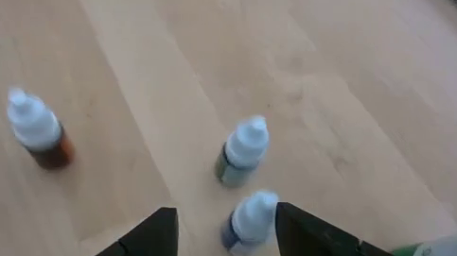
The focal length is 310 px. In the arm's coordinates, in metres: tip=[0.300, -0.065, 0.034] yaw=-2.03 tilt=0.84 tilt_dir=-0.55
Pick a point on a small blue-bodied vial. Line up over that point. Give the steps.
Small blue-bodied vial: pixel (247, 223)
Spot straight below the gripper: (212, 241)
Error right in the picture ≈ 0.008 m
Error up in the picture ≈ 0.000 m
Picture right, in the arm's axes = (cos(yaw), sin(yaw)) = (cos(-2.03), sin(-2.03)) = (-0.443, -0.896)
Picture up, in the arm's axes = (-sin(yaw), cos(yaw)) = (0.896, -0.443)
Move = error right × picture right + error up × picture up = 0.008 × (-0.443, -0.896) + 0.000 × (0.896, -0.443) = (-0.004, -0.007) m
Goal = tip + move = (0.300, -0.065) + (-0.004, -0.007) = (0.296, -0.072) m
Length of the move = √((-0.004)² + (-0.007)²) = 0.008 m
Lined up before the move (within 0.02 m)? 0.008 < 0.02, so yes
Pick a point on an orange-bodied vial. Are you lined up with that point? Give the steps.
Orange-bodied vial: pixel (37, 129)
Spot straight below the gripper: (212, 241)
Error right in the picture ≈ -0.075 m
Error up in the picture ≈ 0.034 m
Picture right, in the arm's axes = (cos(yaw), sin(yaw)) = (cos(-2.03), sin(-2.03)) = (-0.443, -0.896)
Picture up, in the arm's axes = (-sin(yaw), cos(yaw)) = (0.896, -0.443)
Move = error right × picture right + error up × picture up = -0.075 × (-0.443, -0.896) + 0.034 × (0.896, -0.443) = (0.064, 0.052) m
Goal = tip + move = (0.300, -0.065) + (0.064, 0.052) = (0.364, -0.013) m
Length of the move = √(0.064² + 0.052²) = 0.082 m
Lined up (within 0.02 m)? 0.082 ≥ 0.02, so no
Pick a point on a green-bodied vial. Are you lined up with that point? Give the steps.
Green-bodied vial: pixel (239, 152)
Spot straight below the gripper: (212, 241)
Error right in the picture ≈ 0.008 m
Error up in the picture ≈ 0.031 m
Picture right, in the arm's axes = (cos(yaw), sin(yaw)) = (cos(-2.03), sin(-2.03)) = (-0.443, -0.896)
Picture up, in the arm's axes = (-sin(yaw), cos(yaw)) = (0.896, -0.443)
Move = error right × picture right + error up × picture up = 0.008 × (-0.443, -0.896) + 0.031 × (0.896, -0.443) = (0.024, -0.021) m
Goal = tip + move = (0.300, -0.065) + (0.024, -0.021) = (0.324, -0.086) m
Length of the move = √(0.024² + (-0.021)²) = 0.032 m
Lined up (within 0.02 m)? 0.032 ≥ 0.02, so no
